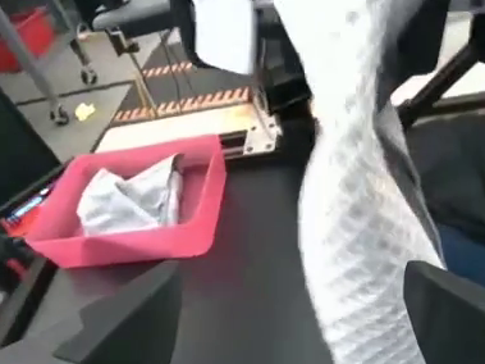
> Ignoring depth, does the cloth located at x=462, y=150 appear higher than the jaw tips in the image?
Yes.
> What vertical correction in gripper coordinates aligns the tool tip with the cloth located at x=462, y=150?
Down 50 mm.
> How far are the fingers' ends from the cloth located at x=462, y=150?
Approximately 447 mm.
